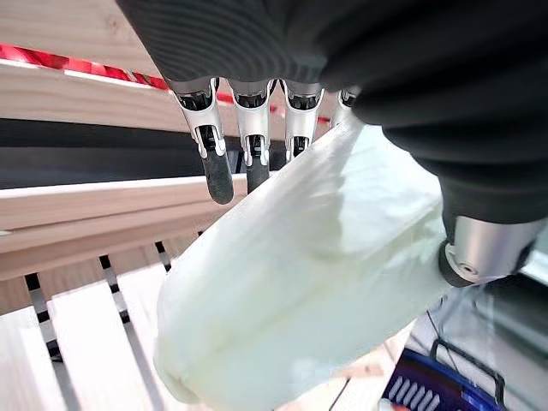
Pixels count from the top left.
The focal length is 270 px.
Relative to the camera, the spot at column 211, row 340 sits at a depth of 4.3 in.
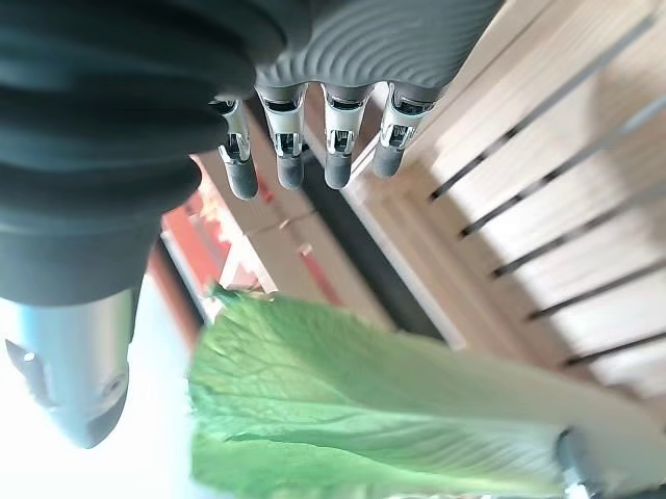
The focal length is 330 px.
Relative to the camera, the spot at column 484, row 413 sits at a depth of 3.7 in.
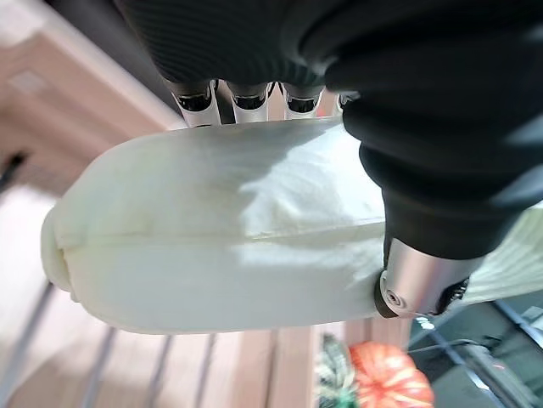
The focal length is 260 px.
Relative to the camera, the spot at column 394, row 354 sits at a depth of 22.9 in.
